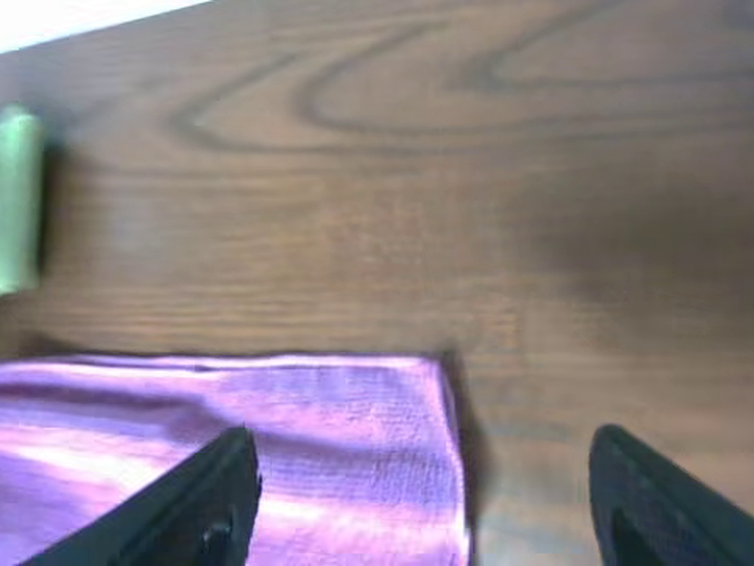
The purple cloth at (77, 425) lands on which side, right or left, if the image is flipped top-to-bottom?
Left

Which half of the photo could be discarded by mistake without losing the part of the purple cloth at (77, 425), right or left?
Right

